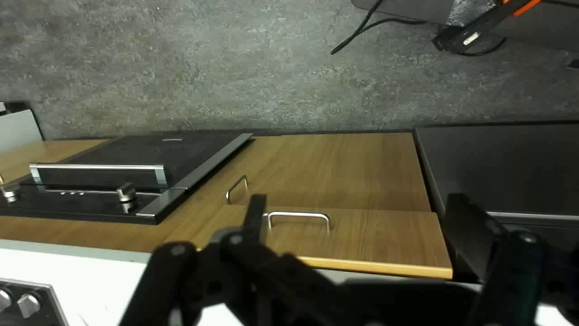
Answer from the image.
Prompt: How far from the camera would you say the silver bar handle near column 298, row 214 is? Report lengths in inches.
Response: 22 inches.

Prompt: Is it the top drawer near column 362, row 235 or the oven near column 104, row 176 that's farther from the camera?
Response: The oven.

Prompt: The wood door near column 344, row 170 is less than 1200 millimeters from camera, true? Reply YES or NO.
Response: YES.

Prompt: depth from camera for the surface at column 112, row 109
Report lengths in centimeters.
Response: 151 centimeters.

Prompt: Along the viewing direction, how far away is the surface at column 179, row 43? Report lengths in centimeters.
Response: 131 centimeters.

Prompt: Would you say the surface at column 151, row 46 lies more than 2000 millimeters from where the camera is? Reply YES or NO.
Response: NO.

